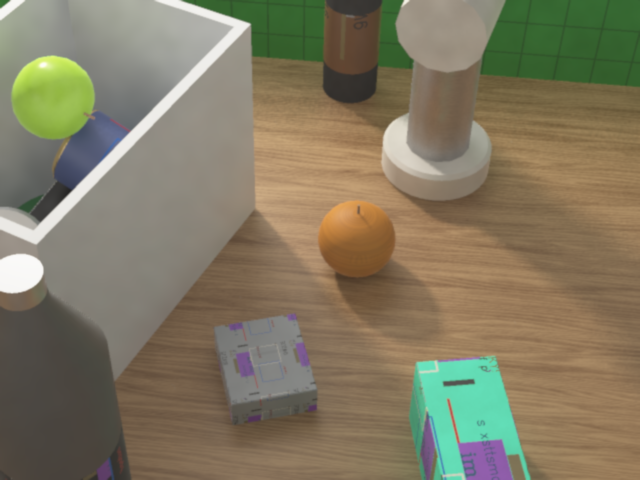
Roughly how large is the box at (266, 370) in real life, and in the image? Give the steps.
Physical size ≈ 8.9 cm
Opposite edges: (257, 320), (275, 417)
Apparent size = √((275 − 257)² + (417 − 320)²) = 99 px
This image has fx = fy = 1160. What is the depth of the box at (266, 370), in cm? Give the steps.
Distance from the camera = focal length × physical size / apparent size = 1160 × 8.9 / 99 = 104.3 cm
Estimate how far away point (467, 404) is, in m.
0.897
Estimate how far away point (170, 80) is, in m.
1.077
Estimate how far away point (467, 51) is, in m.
1.034
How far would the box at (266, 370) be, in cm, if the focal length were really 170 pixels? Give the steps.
Distance from the camera = focal length × physical size / apparent size = 170 × 8.9 / 99 = 15.3 cm
